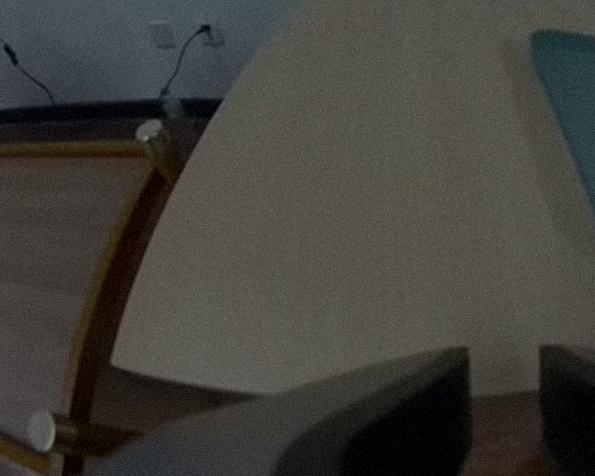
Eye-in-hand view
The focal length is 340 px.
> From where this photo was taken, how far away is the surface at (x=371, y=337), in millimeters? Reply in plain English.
Depth: 134 mm.
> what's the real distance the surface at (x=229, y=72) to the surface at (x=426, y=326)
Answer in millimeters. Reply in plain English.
I get 1157 mm.
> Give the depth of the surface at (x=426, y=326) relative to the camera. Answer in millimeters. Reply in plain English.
129 mm, roughly.
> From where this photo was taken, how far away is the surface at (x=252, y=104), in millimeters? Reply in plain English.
Roughly 212 mm.
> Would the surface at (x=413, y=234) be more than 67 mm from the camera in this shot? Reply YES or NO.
YES
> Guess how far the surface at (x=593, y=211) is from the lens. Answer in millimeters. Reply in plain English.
It's about 132 mm away.
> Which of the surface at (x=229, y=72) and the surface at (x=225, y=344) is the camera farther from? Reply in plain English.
The surface at (x=229, y=72) lies farther out.
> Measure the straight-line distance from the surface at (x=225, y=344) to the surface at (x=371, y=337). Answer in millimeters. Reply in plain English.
approx 57 mm
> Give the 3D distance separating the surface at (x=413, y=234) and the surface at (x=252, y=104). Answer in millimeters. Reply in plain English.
Estimated: 127 mm.
